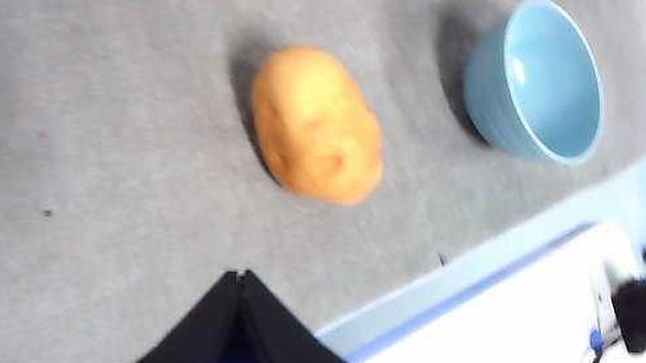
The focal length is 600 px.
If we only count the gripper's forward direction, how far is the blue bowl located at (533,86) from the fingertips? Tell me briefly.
Approximately 37.7 cm.
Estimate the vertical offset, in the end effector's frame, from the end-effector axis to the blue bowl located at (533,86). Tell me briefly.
Move 3.6 cm down.
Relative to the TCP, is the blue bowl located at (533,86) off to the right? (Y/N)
Y
